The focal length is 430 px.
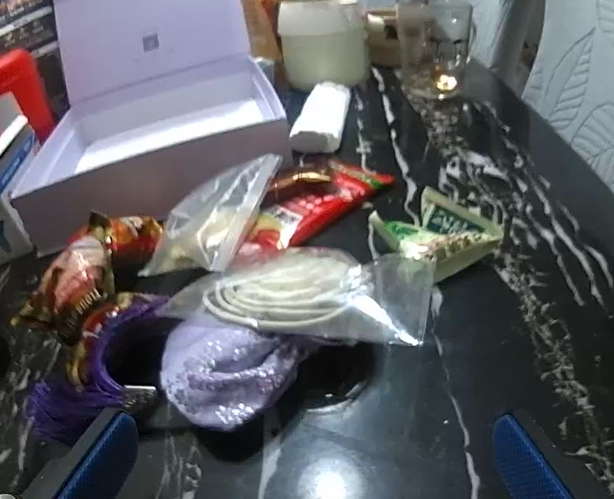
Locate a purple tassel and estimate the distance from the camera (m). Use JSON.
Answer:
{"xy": [73, 394], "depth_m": 0.186}

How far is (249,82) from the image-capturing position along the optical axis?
1.578 feet

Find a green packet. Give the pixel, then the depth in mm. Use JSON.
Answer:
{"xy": [434, 241], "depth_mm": 235}

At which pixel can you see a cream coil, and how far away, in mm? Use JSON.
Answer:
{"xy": [297, 296], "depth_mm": 184}

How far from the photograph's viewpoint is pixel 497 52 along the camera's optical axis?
56.6 cm

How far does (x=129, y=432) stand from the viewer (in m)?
0.10

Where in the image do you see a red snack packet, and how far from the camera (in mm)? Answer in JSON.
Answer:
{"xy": [325, 205], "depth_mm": 291}

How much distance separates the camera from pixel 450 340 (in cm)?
20.6

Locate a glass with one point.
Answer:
[434,48]

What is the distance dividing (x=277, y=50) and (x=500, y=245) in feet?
1.19

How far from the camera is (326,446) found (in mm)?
171

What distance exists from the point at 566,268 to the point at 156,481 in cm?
25.6

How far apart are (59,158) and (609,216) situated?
49.6 centimetres

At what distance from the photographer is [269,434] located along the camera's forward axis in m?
0.18

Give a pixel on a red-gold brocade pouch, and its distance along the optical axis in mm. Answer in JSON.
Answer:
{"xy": [80, 282], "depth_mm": 193}

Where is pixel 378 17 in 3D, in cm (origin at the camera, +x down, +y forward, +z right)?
(-30.9, 50.9, 9.2)

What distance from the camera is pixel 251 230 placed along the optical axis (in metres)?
0.28

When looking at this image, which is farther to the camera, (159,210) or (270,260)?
(159,210)

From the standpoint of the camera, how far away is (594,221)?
0.872ft

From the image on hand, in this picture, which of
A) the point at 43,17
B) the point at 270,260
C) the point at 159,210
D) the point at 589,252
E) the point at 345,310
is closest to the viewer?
the point at 345,310

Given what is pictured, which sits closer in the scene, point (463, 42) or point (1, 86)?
point (1, 86)

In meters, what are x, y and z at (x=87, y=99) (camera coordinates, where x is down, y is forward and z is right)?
(-0.181, 0.443, -0.258)

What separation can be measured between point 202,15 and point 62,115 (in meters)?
0.21
